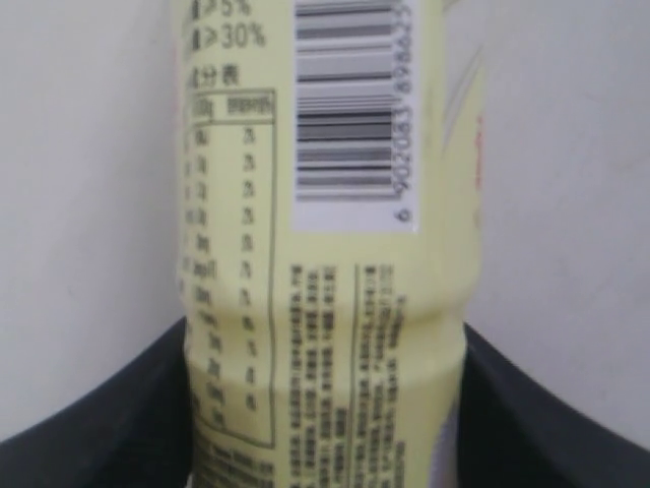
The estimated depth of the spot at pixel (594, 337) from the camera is 0.127 metres.
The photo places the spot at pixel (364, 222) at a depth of 0.072 metres.
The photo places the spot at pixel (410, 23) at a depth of 0.072 metres.
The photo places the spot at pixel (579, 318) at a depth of 0.127 metres.
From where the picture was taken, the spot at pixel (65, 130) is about 0.145 metres away.
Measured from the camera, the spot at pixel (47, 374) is 0.148 metres away.
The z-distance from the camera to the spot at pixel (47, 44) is 0.145 metres.
